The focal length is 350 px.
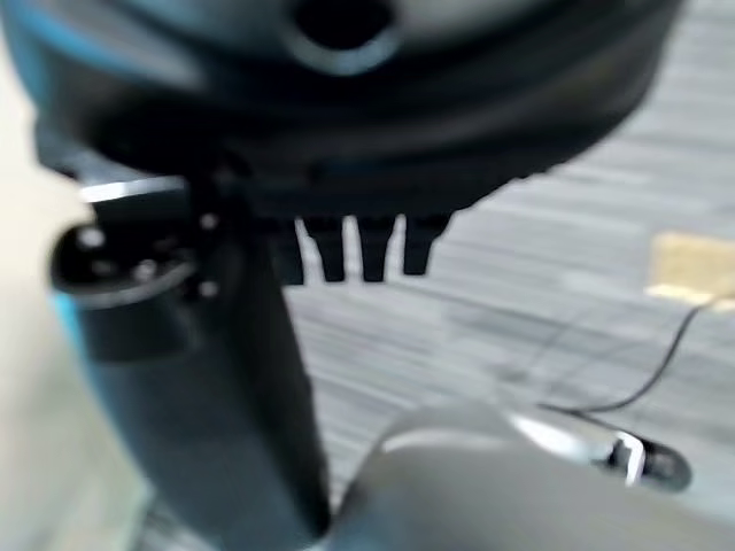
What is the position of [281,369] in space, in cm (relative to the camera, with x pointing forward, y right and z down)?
(6.8, -1.7, 1.6)

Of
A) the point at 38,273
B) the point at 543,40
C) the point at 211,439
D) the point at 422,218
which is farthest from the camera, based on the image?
the point at 38,273

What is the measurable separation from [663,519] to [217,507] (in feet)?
0.310

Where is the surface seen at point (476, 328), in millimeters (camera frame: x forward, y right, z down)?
(714, 226, 86)

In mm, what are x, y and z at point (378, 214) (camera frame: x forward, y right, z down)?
(66, 2, -14)

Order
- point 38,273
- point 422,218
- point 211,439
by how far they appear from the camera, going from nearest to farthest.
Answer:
point 211,439, point 422,218, point 38,273

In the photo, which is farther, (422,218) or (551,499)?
(422,218)

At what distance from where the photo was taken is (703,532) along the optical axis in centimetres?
7.3

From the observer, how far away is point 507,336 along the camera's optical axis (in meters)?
0.692

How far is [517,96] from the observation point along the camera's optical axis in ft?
0.153

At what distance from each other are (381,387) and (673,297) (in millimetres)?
567

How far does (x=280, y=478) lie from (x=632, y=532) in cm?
7.2

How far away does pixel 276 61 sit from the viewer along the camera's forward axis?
1.68 inches

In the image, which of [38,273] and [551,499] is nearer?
[551,499]

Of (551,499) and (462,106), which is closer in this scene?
(462,106)

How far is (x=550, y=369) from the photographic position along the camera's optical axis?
653mm

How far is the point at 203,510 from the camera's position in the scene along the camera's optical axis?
0.069 metres

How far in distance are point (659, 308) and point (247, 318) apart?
2.590 feet

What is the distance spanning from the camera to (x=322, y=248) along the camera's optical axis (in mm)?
121

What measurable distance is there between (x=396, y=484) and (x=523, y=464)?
0.100 feet

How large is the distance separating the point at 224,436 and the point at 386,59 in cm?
6.5

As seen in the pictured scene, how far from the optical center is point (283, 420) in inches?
2.70

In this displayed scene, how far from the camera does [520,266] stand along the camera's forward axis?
71.8 cm
